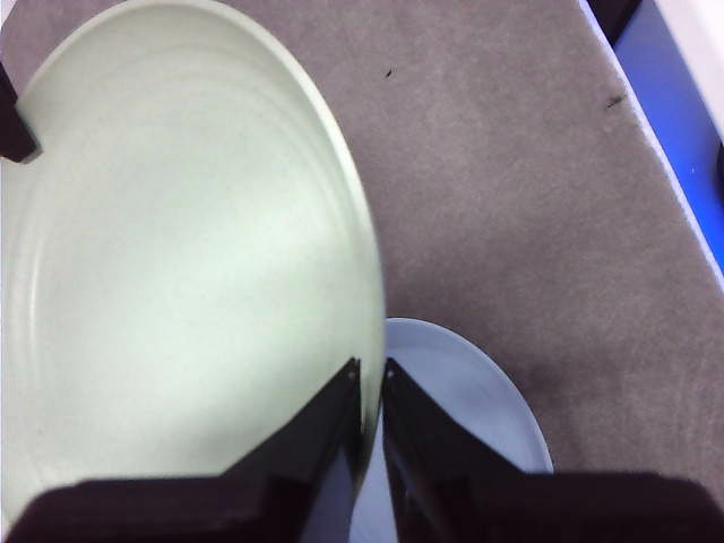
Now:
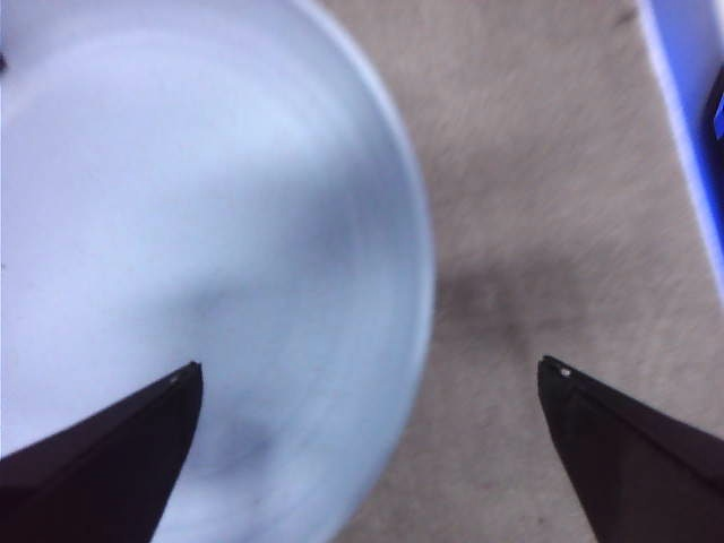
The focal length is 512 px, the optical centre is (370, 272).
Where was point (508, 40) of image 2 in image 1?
[510, 134]
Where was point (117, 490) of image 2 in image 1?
on the gripper
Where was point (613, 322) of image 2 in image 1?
[651, 388]
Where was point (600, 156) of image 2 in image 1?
[610, 229]
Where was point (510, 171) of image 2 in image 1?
[528, 250]
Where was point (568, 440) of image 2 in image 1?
on the gripper
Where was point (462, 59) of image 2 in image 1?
[470, 155]
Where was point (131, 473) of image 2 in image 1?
on the gripper
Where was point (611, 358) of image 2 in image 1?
[654, 425]
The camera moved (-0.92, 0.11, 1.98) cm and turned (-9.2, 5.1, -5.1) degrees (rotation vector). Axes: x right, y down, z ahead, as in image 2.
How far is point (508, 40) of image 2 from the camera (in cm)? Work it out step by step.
In image 1: (510, 134)
Lens distortion: small
With the camera's turn undone = (510, 134) rotated by (9.2, -5.1, 5.1) degrees = (484, 57)
Disparity in x = 484 − 508 = -24 px
Pixels from centre = 484 − 370 = 114 px
Depth = (focal length × move right − pixels from centre × move ahead) ÷ disparity = (512 × (-0.92) − 114 × 1.98) ÷ (-24) = (-471.04 − 225.72) ÷ (-24) = -696.76 ÷ (-24) = 29.0 cm
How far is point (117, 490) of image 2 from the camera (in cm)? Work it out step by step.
In image 1: it moves with the camera, so can't triangulate
Depth by eye ≈ 9.5 cm
